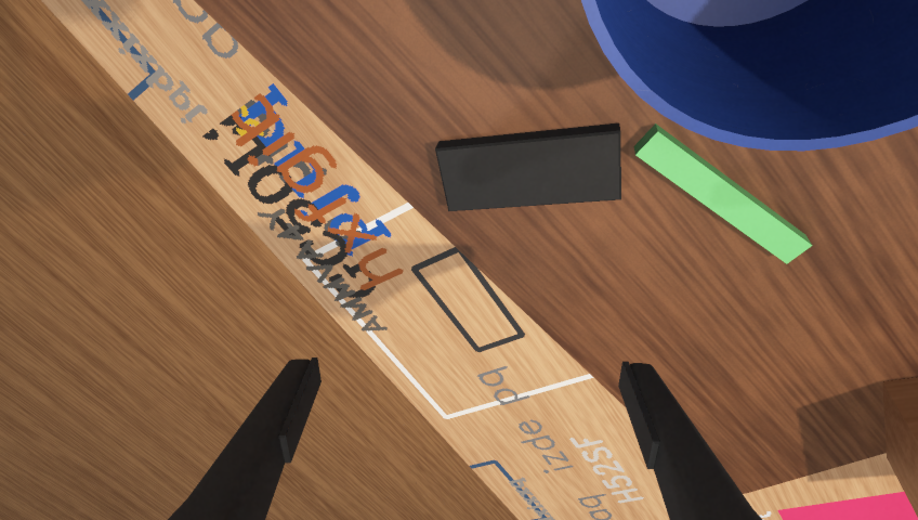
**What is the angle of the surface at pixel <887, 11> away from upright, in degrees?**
6°

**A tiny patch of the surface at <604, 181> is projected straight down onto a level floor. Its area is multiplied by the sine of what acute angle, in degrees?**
90°

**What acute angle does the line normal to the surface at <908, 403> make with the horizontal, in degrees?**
0°

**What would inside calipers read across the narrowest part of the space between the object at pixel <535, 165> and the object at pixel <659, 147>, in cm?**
0.5 cm

